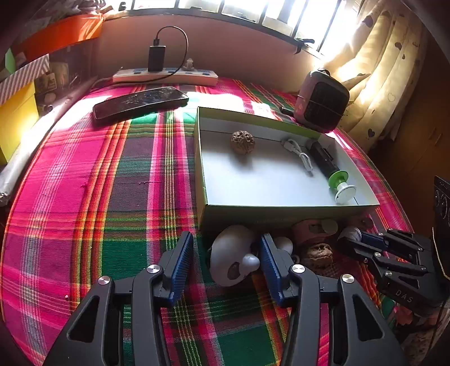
**Question:** I'm about to grab the walnut. How wide is it?
A: 2.8 centimetres
B: 1.3 centimetres
C: 6.0 centimetres
D: 0.6 centimetres
**Answer:** A

**Question:** When you look at this photo, can you tell me which of the two, the phone or the table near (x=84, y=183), is positioned farther away from the camera that took it?
A: the phone
B: the table
**Answer:** A

**Question:** Estimate the white round panda-face toy's real width, not how big it looks in the image.
**Answer:** 2.7 centimetres

**Question:** Distance from camera: which is greater, the walnut or the white round panda-face toy?
A: the walnut
B: the white round panda-face toy
**Answer:** A

**Question:** how far is it the table to the green-edged white box near (x=284, y=210)
A: 18.3 centimetres
B: 28.1 centimetres
**Answer:** A

